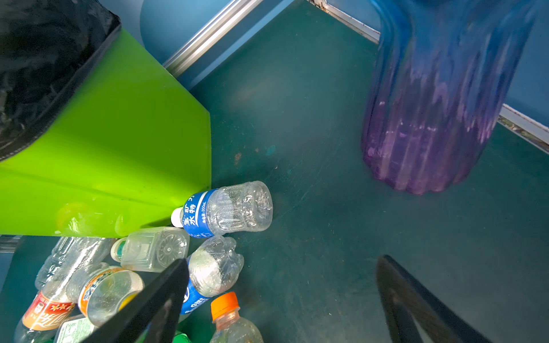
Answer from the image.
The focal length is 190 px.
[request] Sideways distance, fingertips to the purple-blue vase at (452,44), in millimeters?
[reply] right: 81
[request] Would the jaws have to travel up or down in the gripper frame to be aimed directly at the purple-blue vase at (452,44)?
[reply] up
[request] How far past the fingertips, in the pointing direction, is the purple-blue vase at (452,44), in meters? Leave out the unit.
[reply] 0.036
